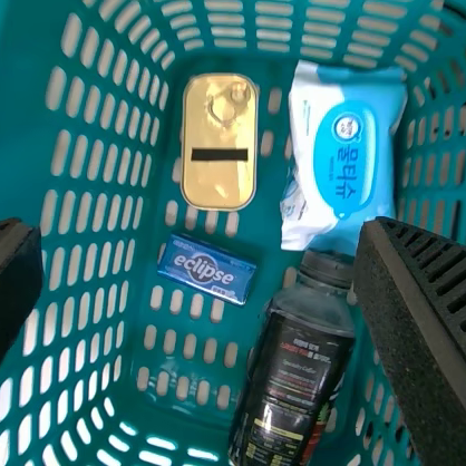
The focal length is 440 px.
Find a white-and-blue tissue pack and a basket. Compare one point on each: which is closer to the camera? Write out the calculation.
White-and-blue tissue pack: pixel (346, 112), depth ≈ 30.7 cm
Basket: pixel (123, 371), depth ≈ 36.8 cm
Depths: 30.7 < 36.8
Answer: white-and-blue tissue pack
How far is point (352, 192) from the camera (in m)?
0.31
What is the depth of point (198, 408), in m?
0.37
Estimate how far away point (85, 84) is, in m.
0.25
